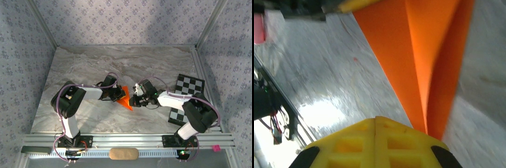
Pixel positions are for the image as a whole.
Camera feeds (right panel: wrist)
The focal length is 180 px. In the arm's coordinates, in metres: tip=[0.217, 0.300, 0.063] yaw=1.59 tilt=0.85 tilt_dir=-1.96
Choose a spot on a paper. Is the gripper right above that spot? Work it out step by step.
Paper: pixel (428, 48)
Where the gripper would land: (422, 102)
Error right in the image ≈ 0.004 m
Error up in the image ≈ 0.038 m
Image right, in the arm's axes = (cos(yaw), sin(yaw)) = (cos(1.59), sin(1.59)) = (-0.019, 1.000)
Image up, in the arm's axes = (-sin(yaw), cos(yaw)) = (-1.000, -0.019)
Move = error right × image right + error up × image up = 0.004 × (-0.019, 1.000) + 0.038 × (-1.000, -0.019) = (-0.038, 0.003) m
New position = tip + move = (0.217, 0.300) + (-0.038, 0.003) = (0.179, 0.303) m
Distance to move = √((-0.038)² + 0.003²) = 0.038 m
Lined up (within 0.02 m)? 0.038 ≥ 0.02, so no
